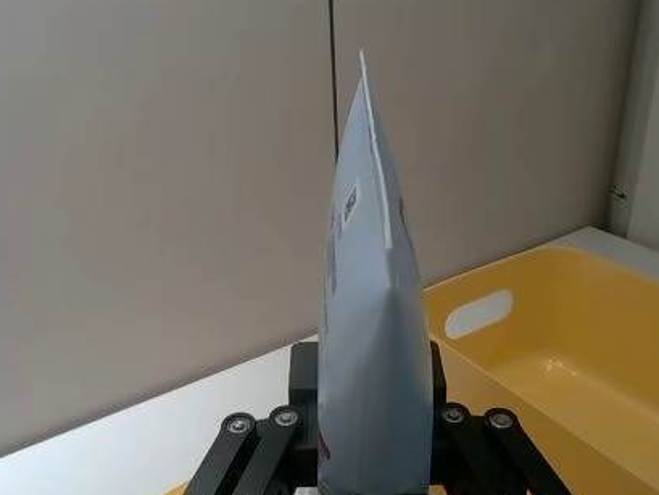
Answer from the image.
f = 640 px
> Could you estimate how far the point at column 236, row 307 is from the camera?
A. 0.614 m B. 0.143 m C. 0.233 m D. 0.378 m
A. 0.614 m
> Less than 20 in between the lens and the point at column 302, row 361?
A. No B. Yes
B. Yes
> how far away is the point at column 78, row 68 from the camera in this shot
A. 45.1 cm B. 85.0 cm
A. 45.1 cm
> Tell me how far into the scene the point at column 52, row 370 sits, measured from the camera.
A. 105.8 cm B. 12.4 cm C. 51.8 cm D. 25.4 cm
C. 51.8 cm
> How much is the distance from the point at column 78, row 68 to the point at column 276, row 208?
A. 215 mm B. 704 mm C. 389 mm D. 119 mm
A. 215 mm
